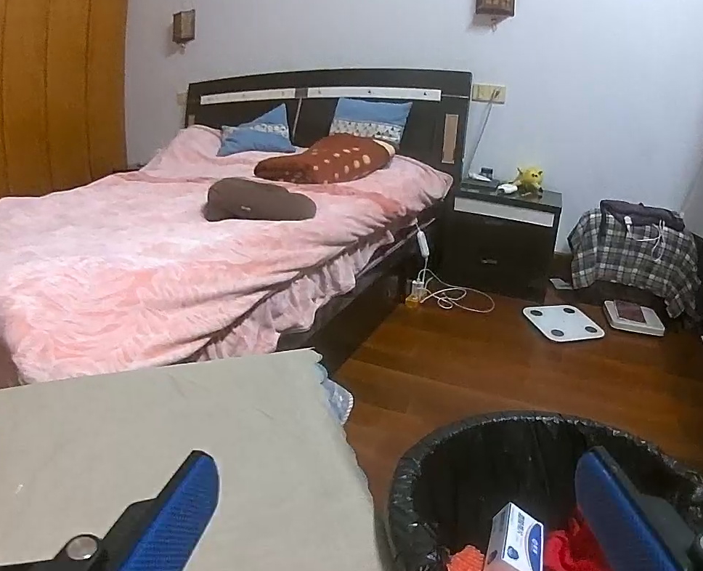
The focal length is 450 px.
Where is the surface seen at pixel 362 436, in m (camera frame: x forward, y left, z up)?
(1.144, -0.026, -0.403)

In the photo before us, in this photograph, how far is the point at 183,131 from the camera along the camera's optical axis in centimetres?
258.2

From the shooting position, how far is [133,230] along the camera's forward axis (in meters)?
1.118

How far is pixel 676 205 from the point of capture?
175.4 centimetres

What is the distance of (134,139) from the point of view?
3252 mm

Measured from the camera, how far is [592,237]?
1.791m

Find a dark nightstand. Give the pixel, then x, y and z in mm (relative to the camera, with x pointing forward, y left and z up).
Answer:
(505, 236), at (1876, -674, 224)

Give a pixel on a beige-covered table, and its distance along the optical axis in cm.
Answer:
(142, 439), 44.1 cm

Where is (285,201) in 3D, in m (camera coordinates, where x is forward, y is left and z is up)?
(1.283, 0.196, 0.246)

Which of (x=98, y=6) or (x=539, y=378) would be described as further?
(x=98, y=6)

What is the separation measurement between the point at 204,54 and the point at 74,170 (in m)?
1.326

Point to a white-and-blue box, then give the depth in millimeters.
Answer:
[514, 548], 360 millimeters

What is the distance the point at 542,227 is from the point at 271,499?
173.4 centimetres

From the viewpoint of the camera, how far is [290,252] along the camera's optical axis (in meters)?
1.137

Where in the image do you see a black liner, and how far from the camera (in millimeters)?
[418,527], 313 millimeters

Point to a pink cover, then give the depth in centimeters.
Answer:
(164, 258), 92.5 centimeters

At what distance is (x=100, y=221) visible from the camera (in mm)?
1234

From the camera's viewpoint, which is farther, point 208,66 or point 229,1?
point 208,66

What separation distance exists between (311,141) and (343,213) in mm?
1201

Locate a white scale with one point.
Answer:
(563, 323)

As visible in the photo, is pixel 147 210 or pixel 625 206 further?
pixel 625 206

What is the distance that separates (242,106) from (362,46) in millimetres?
854

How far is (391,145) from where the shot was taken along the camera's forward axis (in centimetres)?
203.9
